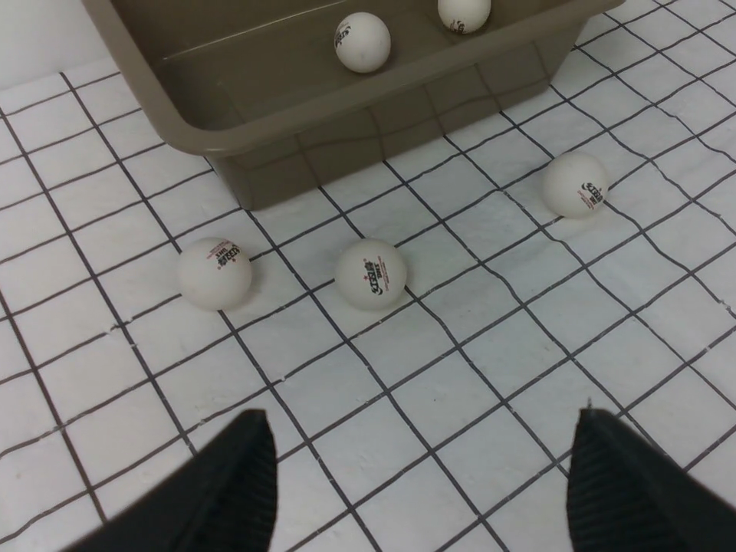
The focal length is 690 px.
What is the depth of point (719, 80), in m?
0.53
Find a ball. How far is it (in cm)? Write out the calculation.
Location: (213, 263)
Edges: (177, 274), (251, 274)
Apparent size = 251 − 177 = 74 px
Real size ≈ 3.9 cm
Depth = focal length × real size ÷ apparent size = 690 × 3.9 ÷ 74 = 36.4 cm
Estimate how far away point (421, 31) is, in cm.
54.6
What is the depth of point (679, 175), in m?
0.47
